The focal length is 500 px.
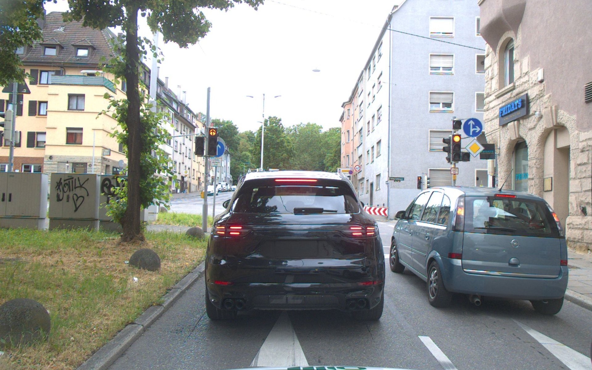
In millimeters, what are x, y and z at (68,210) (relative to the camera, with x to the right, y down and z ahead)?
(-5729, 666, 12268)

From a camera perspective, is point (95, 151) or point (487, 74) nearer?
point (487, 74)

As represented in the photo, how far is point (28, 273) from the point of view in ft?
21.5

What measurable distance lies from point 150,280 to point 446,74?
33.4m

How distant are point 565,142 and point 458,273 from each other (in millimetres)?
8955

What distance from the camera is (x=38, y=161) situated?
161 ft

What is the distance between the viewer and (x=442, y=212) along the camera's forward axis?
277 inches

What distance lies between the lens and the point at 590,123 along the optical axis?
462 inches

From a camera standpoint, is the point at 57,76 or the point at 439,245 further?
the point at 57,76

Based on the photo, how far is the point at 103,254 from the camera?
8.67 meters

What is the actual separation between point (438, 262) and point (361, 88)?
4859 centimetres

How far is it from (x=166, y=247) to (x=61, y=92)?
4260 centimetres

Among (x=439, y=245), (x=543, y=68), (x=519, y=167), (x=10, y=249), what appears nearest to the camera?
(x=439, y=245)

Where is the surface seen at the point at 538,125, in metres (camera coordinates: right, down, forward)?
(6.81, -1.55, 14.25)

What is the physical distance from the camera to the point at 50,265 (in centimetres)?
735

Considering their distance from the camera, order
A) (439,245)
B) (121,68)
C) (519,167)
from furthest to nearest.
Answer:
(519,167) > (121,68) > (439,245)

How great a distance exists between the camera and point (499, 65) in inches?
671

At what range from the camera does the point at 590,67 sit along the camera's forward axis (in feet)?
38.6

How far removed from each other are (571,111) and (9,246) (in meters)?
13.0

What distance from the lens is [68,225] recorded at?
1226 centimetres

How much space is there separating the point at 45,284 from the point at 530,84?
13.8 m

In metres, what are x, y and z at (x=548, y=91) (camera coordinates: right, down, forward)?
(6.84, -2.39, 13.78)

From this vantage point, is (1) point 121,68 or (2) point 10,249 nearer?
(2) point 10,249
